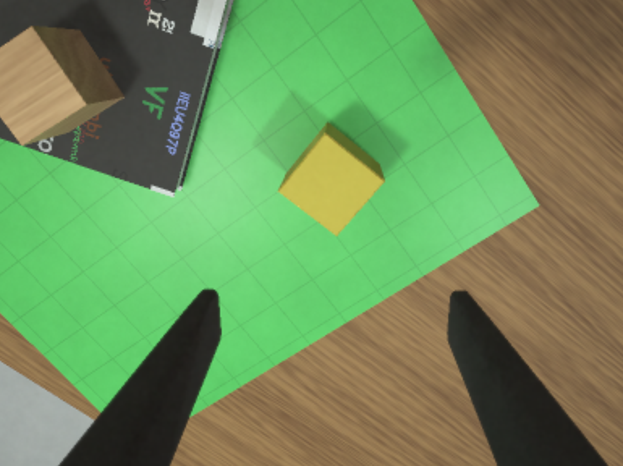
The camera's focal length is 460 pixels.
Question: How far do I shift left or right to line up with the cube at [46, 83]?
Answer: 14.5cm to the left

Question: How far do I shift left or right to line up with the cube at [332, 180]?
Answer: 0.1cm to the left

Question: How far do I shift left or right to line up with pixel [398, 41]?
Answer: 3.8cm to the right

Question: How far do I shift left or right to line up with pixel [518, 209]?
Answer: 12.2cm to the right

